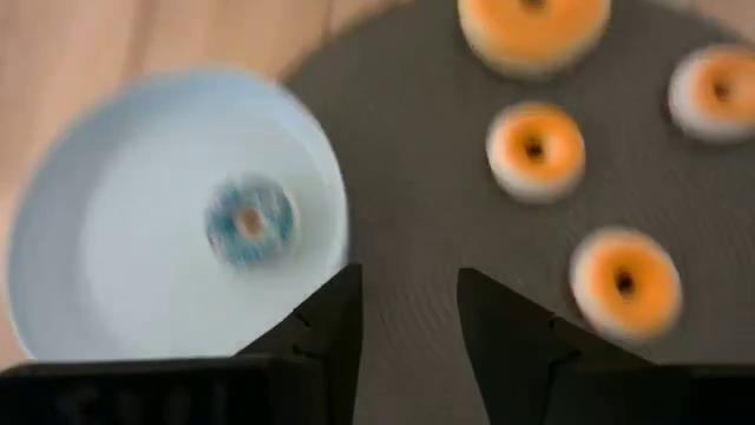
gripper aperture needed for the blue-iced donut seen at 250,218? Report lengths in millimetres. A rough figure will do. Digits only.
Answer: 46
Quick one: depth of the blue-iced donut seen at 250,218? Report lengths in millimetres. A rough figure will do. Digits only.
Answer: 197
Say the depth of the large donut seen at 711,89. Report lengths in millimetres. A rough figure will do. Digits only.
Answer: 203
